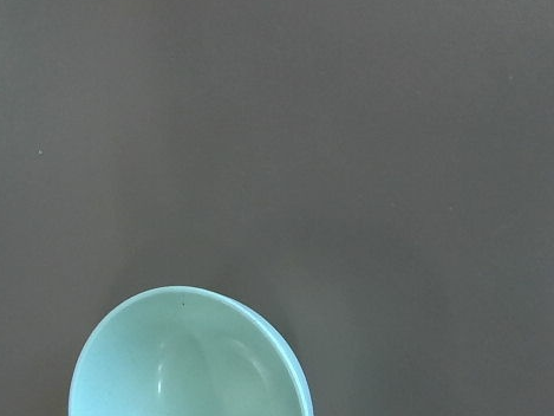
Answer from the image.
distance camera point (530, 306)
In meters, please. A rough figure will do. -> roughly 0.27 meters
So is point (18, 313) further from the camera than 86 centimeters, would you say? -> nope
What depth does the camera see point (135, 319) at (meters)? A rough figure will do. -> roughly 0.28 meters
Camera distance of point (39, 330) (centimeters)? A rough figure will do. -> roughly 36 centimeters
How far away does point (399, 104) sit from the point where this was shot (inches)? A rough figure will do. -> roughly 12 inches
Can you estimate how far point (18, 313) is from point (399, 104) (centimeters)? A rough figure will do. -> roughly 29 centimeters
